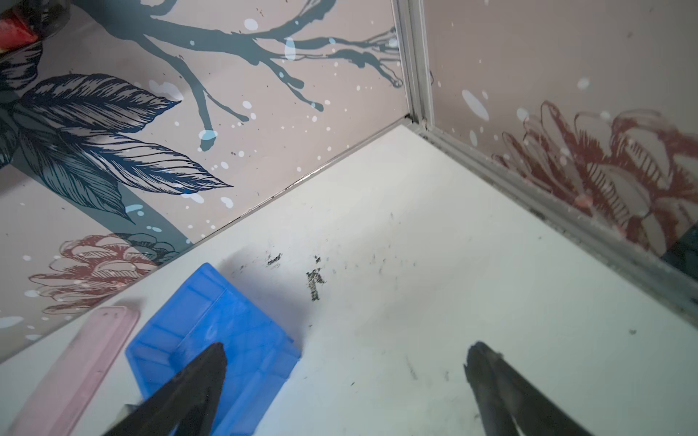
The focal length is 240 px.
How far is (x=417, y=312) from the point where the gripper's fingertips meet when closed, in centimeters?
21.1

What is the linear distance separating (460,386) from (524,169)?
1.040ft

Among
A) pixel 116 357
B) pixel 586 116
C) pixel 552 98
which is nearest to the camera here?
pixel 586 116

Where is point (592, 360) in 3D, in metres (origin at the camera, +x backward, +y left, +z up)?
(-0.210, -0.211, -0.118)

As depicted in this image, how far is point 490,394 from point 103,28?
0.531m

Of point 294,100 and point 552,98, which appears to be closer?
point 552,98

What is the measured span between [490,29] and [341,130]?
29.4 centimetres

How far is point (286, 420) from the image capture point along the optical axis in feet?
0.844

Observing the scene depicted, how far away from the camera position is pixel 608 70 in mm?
231

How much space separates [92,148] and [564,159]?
69.4 centimetres

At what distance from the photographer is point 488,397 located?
0.082 m

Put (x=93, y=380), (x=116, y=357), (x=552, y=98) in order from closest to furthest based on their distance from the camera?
(x=552, y=98), (x=93, y=380), (x=116, y=357)

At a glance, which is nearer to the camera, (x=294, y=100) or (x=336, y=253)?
(x=336, y=253)

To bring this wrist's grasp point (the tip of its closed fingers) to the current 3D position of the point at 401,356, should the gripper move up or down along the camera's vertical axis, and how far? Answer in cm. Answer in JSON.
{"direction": "down", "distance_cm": 9.0}

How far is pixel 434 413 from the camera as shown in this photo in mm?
222

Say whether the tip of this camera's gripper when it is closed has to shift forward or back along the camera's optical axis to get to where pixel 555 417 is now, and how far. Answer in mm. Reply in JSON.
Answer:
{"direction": "back", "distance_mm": 34}

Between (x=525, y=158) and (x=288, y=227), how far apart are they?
39.3 cm

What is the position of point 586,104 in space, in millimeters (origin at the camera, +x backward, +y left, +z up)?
(-261, -256, 110)

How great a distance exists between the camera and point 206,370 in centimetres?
8.1

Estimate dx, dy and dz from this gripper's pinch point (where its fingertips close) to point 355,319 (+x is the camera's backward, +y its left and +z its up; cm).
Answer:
(-20.4, -1.1, -6.9)

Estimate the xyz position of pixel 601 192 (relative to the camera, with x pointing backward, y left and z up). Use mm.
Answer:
(-295, -306, 25)

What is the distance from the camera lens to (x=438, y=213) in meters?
0.353

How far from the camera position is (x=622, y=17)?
205mm

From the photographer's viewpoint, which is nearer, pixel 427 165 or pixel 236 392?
pixel 236 392

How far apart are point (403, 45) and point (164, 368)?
0.616 m

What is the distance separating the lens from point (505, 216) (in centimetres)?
31.7

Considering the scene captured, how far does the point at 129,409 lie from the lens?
29.3 cm
